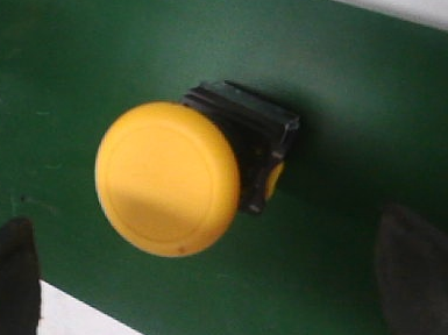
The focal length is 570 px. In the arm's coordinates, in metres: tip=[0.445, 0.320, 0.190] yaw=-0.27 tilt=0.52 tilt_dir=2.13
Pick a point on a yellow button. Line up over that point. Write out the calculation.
Yellow button: pixel (165, 166)
Going straight down, the gripper lands at: (319, 182)
Error right in the picture ≈ -0.023 m
Error up in the picture ≈ 0.015 m
Picture right, in the arm's axes = (cos(yaw), sin(yaw)) = (cos(-0.27), sin(-0.27)) = (0.964, -0.267)
Picture up, in the arm's axes = (-sin(yaw), cos(yaw)) = (0.267, 0.964)
Move = error right * picture right + error up * picture up = -0.023 * (0.964, -0.267) + 0.015 * (0.267, 0.964) = (-0.018, 0.021) m
Target = tip + move = (0.445, 0.320) + (-0.018, 0.021) = (0.427, 0.341) m
Length of the move = sqrt((-0.018)^2 + 0.021^2) = 0.028 m
Lined up before moving (within 0.02 m)? 0.028 >= 0.02, so no
